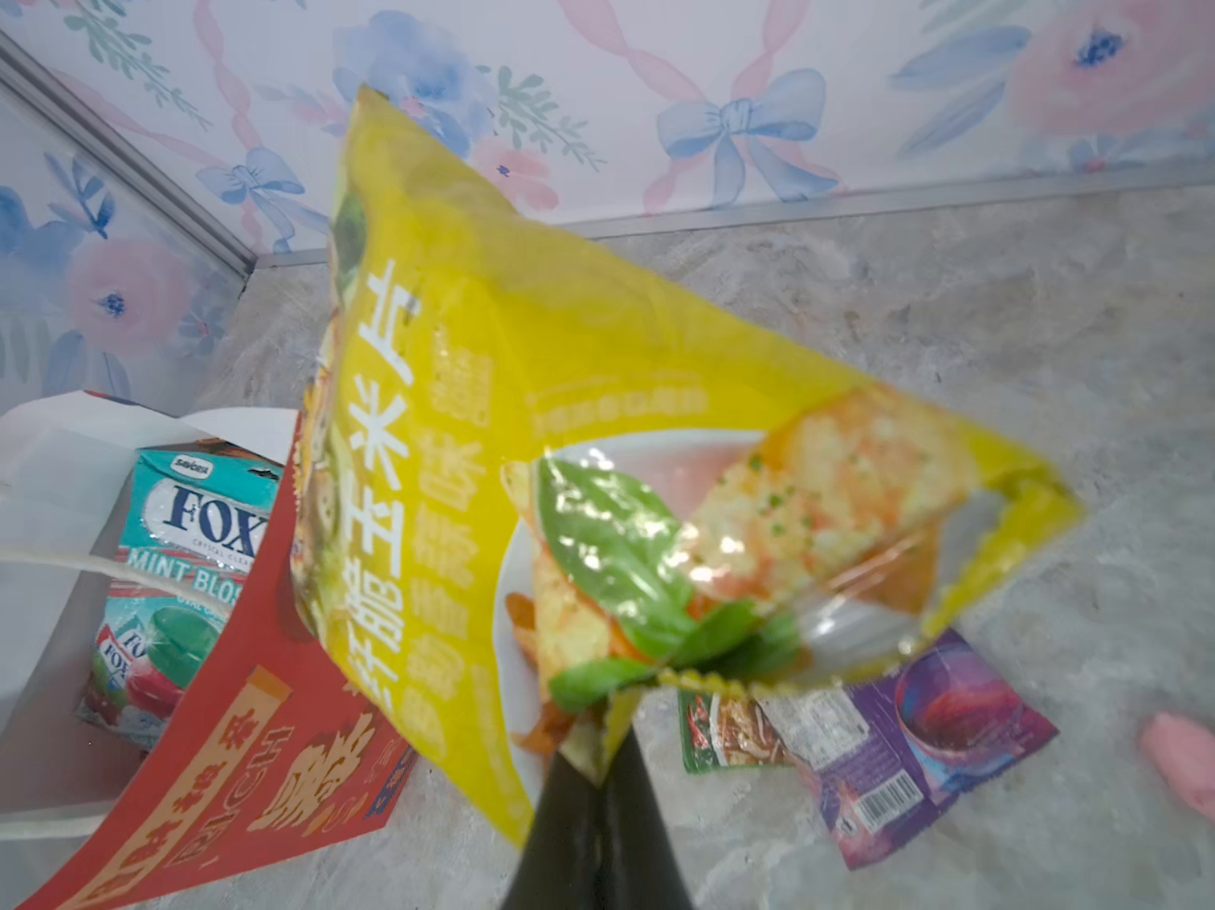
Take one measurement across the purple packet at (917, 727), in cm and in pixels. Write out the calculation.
True size ≈ 12.5 cm
Edge pixels: (808, 786), (1003, 681)
Apparent size = √((1003 - 808)² + (786 - 681)²) = 221 px
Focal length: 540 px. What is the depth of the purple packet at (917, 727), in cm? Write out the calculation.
Depth = focal length × true size / apparent size = 540 × 12.5 / 221 = 30.5 cm
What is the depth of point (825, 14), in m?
0.398
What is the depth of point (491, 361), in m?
0.076
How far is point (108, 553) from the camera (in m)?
0.282
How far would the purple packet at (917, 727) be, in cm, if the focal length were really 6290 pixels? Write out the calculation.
Depth = focal length × true size / apparent size = 6290 × 12.5 / 221 = 355.8 cm
